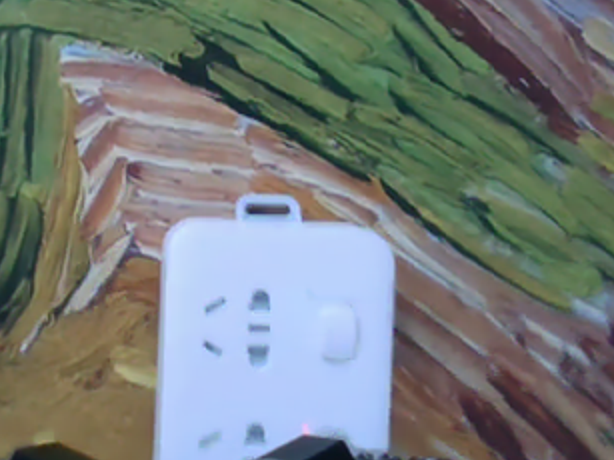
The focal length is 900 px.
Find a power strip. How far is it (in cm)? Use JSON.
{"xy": [277, 307], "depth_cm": 27.9}
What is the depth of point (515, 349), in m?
0.318
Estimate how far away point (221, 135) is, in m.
0.304
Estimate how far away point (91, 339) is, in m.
0.302
